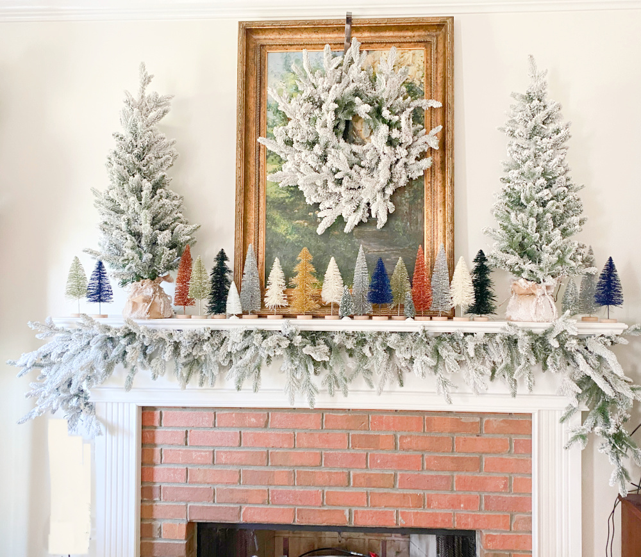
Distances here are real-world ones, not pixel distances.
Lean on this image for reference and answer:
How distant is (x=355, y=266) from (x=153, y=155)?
82cm

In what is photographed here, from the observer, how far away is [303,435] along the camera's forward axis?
5.08ft

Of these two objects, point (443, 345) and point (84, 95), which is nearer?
point (443, 345)

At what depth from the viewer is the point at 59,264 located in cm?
168

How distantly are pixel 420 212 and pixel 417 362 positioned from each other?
56 centimetres

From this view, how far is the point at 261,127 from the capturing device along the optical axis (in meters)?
1.63

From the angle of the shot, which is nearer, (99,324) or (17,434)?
(99,324)

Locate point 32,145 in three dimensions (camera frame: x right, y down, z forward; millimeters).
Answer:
(-1147, -529, 1702)

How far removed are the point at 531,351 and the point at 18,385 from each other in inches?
74.7

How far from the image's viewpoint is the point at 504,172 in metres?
1.59

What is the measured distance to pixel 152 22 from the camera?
169 centimetres

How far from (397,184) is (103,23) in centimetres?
133

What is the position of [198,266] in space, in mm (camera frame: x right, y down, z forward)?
(-425, -43, 1487)

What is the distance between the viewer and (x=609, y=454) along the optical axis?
1.37 metres

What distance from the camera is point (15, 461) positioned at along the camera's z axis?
1.66 m

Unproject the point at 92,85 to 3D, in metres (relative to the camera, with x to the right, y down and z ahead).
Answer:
(-0.90, -0.77, 1.70)

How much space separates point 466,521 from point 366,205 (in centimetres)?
118

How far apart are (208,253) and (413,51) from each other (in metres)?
1.09

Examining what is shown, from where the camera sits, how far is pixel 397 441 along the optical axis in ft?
5.02

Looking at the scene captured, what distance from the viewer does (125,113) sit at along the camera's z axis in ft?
4.96
